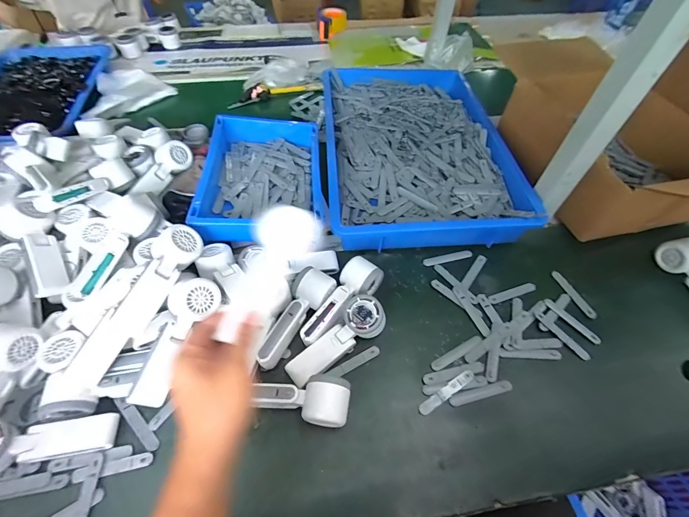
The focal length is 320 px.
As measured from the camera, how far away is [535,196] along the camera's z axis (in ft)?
1.905

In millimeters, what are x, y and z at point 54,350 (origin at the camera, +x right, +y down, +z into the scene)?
(-397, 126, 439)

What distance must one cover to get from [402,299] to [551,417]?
10.55 inches

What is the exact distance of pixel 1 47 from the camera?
0.978 m

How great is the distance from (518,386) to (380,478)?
0.241m

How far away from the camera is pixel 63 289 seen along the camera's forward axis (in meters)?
0.490

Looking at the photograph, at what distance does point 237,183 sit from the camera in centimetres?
61.2

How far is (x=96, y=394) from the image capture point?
43.1 centimetres

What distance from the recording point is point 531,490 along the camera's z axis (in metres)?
0.401

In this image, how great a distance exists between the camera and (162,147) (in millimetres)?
649

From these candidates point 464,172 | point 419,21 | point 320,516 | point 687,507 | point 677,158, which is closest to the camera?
point 320,516

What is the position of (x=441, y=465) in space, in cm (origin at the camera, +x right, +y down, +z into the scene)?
(12.6, 26.9, 41.5)

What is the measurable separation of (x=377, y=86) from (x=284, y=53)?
1.446 ft

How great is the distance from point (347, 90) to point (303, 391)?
719 millimetres

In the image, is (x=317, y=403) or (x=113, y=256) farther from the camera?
(x=113, y=256)

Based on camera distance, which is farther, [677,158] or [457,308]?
[677,158]

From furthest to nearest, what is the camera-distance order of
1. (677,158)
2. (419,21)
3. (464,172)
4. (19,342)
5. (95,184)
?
(419,21), (677,158), (464,172), (95,184), (19,342)

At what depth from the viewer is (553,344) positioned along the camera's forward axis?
1.663 feet

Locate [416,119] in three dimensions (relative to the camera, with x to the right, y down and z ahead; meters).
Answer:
(0.169, -0.327, 0.751)

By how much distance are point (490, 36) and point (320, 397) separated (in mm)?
1608

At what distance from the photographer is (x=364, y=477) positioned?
0.407 m

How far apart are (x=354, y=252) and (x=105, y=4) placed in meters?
1.368

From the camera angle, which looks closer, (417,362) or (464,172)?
(417,362)
